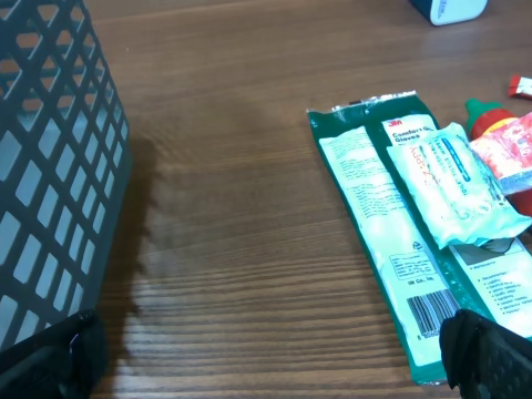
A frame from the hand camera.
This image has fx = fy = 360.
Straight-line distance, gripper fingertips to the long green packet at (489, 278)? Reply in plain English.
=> The long green packet at (489, 278) lies roughly 253 mm from the fingertips.
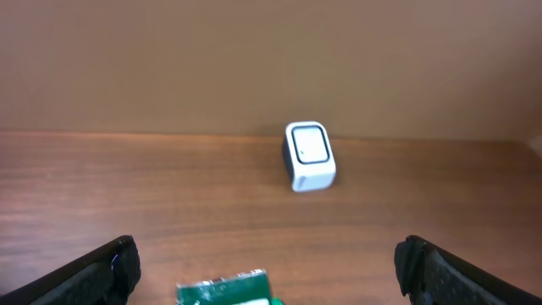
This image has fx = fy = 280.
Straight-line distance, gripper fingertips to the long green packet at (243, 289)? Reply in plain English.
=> The long green packet at (243, 289) lies roughly 377 mm from the fingertips.
